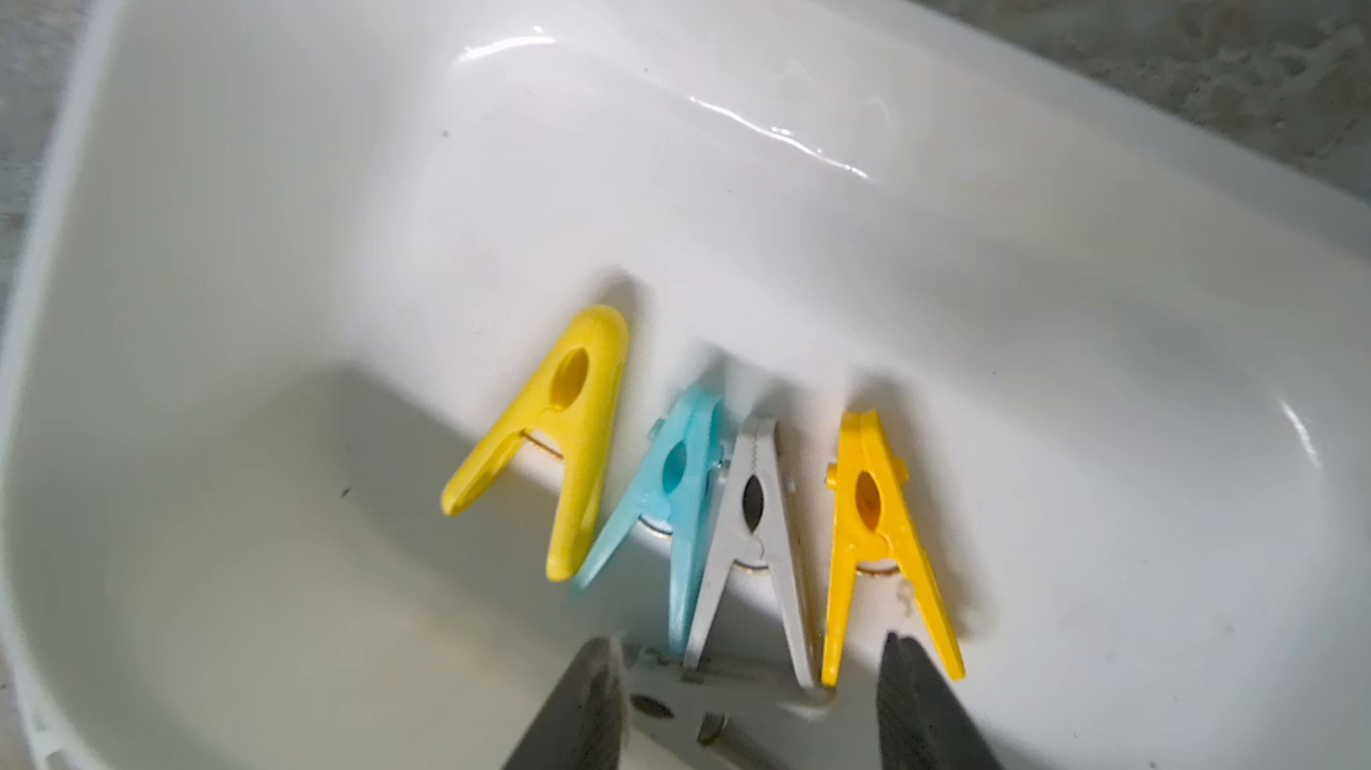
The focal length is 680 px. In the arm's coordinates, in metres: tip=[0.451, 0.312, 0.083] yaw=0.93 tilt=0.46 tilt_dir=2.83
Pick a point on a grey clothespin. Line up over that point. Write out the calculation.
Grey clothespin: pixel (755, 540)
Spot straight below the gripper: (781, 524)
Gap right in the image ~ -0.006 m
Gap up in the image ~ -0.005 m
Image right, in the arm's axes = (cos(yaw), sin(yaw)) = (cos(0.93), sin(0.93)) = (0.598, 0.802)
Image up, in the arm's axes = (-sin(yaw), cos(yaw)) = (-0.802, 0.598)
Move = gap right * image right + gap up * image up = -0.006 * (0.598, 0.802) + (-0.005) * (-0.802, 0.598) = (0.000, -0.008) m
Target = tip + move = (0.451, 0.312) + (0.000, -0.008) = (0.451, 0.304) m
Distance to move = sqrt(0.000**2 + (-0.008)**2) = 0.008 m
Already lined up (within 0.02 m)? 0.008 < 0.02, so yes
